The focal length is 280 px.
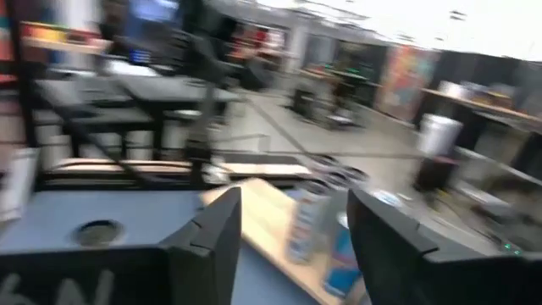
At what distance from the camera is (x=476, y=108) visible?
3316mm

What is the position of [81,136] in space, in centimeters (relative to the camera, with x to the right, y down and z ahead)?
(-43.6, -3.9, 61.4)

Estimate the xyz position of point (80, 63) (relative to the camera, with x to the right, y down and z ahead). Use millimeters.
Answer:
(-1360, -627, 1894)

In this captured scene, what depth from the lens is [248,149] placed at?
10.688 feet

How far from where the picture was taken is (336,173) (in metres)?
0.547

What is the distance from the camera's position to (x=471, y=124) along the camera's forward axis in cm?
331.4

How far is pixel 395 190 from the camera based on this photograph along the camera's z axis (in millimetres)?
2967

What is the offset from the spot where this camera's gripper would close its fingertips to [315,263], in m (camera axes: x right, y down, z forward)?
(0.065, 0.189, 0.410)

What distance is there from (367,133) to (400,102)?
0.774 meters

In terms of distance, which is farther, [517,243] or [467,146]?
[467,146]

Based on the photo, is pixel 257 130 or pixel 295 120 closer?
pixel 257 130

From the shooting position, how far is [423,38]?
380.0 cm

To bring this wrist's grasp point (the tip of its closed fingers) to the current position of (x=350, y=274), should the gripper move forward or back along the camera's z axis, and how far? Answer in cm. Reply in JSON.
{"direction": "forward", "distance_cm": 33.2}

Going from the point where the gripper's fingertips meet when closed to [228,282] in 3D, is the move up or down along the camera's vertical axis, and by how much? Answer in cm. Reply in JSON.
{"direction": "down", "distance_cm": 2.0}

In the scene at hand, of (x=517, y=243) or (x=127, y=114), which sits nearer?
(x=127, y=114)

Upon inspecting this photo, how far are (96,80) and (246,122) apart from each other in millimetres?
3025

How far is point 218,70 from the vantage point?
47.8cm

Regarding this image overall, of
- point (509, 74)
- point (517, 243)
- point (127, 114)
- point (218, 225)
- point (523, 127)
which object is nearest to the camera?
point (218, 225)

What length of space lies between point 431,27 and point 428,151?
168.5cm

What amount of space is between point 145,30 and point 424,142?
3.592 metres

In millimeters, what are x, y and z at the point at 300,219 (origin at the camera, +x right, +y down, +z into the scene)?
(43, 113, 478)

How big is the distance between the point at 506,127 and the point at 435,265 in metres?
3.691

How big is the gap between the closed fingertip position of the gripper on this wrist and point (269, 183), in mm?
751

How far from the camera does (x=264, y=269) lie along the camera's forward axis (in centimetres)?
53.6

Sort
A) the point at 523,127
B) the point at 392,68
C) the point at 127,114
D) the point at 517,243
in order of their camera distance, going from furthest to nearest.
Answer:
the point at 392,68 → the point at 523,127 → the point at 517,243 → the point at 127,114

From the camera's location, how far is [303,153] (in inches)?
137.71

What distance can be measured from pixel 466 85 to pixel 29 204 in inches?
174.79
